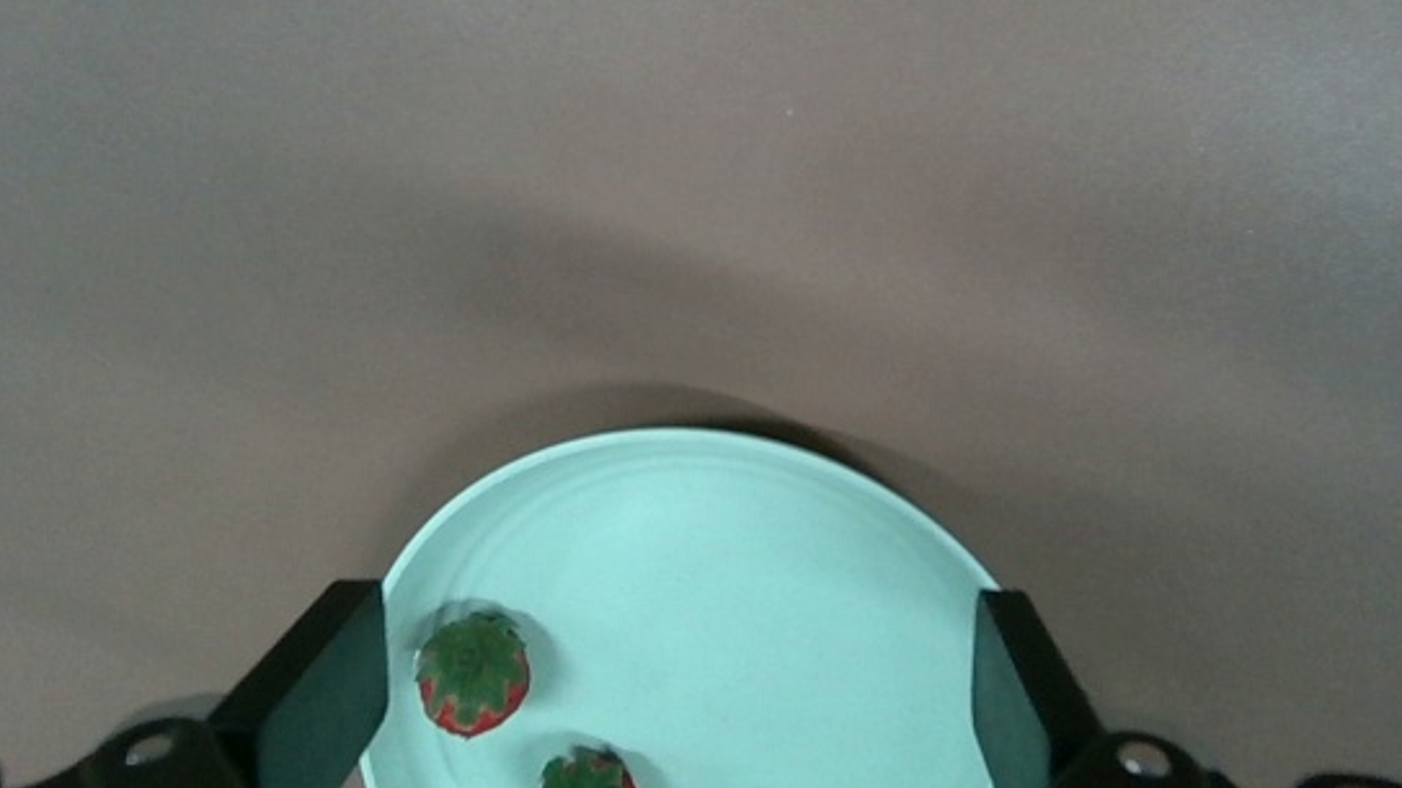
Can the hand, opened 0.6 inches, get around the small red strawberry at x=473, y=667? Write 1 for yes and 0 for no. -> 0
Can you tell how far the small red strawberry at x=473, y=667 is from the camera? A rough figure will do. -> About 11 inches from the camera.
Estimate the camera's range to the pale mint-green plate. A rough figure will do. -> Approximately 11 inches.
